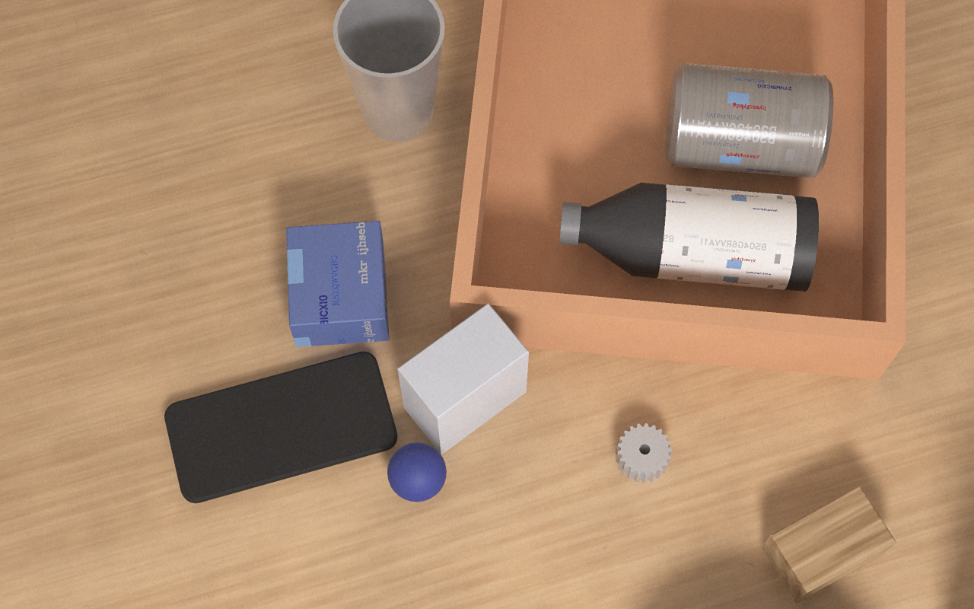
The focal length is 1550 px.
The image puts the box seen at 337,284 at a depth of 41.8in.
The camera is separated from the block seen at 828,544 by 39.3in.
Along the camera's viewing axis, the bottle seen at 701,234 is 41.3in out.
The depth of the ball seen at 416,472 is 40.0in.
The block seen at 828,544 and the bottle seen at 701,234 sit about 8.7in from each other.
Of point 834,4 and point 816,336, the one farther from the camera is point 834,4.
